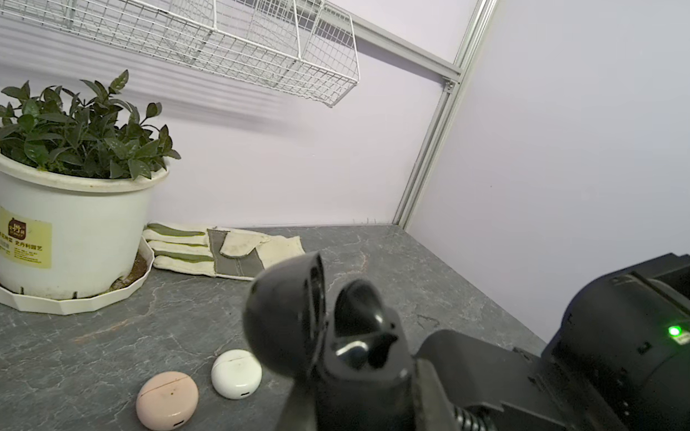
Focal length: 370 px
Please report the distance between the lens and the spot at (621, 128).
Roughly 662 millimetres from the viewpoint.
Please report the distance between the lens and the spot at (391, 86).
Roughly 805 millimetres from the viewpoint.
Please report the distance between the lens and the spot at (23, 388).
Roughly 337 millimetres from the viewpoint.
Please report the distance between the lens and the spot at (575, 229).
Roughly 724 millimetres from the viewpoint.
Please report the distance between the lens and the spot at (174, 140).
Roughly 582 millimetres from the viewpoint.
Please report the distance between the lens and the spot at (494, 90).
Roughly 845 millimetres from the viewpoint.
